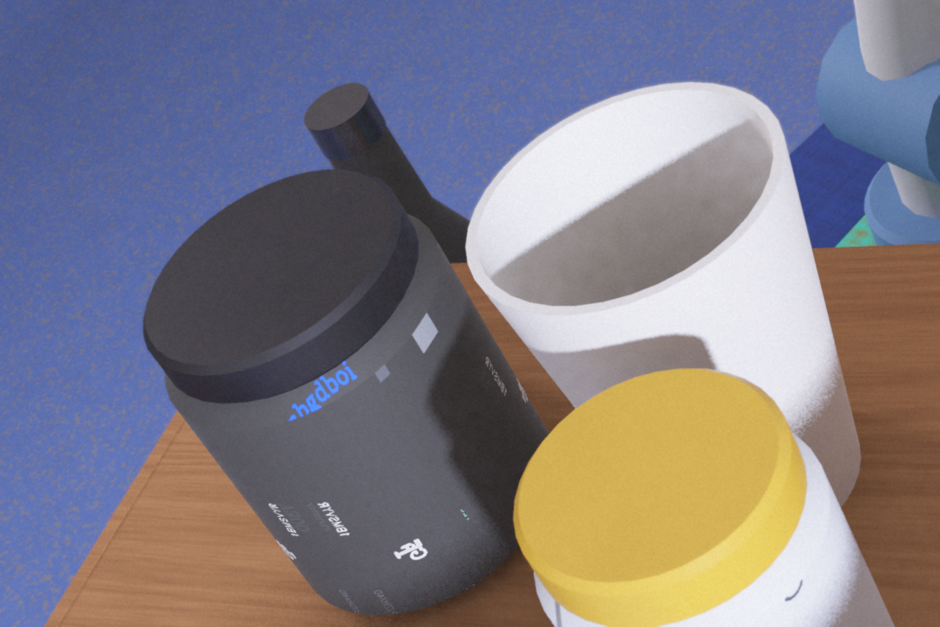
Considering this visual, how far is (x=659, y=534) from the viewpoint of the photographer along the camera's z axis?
37.3 cm

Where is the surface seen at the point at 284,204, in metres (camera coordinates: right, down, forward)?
(-0.052, -0.031, 0.518)

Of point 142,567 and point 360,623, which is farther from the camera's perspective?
point 142,567

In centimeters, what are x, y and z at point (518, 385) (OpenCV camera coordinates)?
(1.4, 2.1, 54.0)

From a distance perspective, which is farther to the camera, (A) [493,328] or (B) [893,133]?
(B) [893,133]

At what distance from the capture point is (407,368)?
48.5 cm

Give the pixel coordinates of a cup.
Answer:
[646, 225]

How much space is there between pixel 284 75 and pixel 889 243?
7.351 ft

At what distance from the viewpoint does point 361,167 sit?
2.517 feet

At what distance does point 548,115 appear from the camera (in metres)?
2.685

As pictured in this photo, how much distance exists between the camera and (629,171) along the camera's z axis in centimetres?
49.5

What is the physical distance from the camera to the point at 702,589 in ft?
1.203

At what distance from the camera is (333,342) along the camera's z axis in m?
0.473

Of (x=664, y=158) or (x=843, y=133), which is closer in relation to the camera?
(x=664, y=158)

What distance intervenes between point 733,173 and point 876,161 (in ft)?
2.019

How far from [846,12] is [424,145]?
652mm

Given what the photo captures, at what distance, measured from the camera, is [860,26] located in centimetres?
91.6

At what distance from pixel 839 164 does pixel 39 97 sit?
102.65 inches
